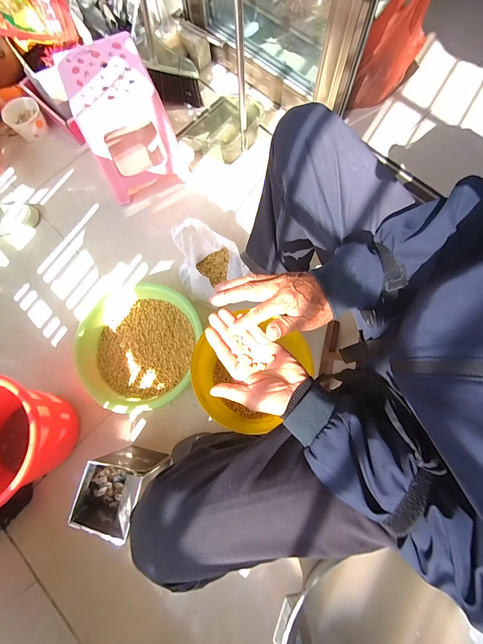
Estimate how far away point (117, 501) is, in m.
0.621
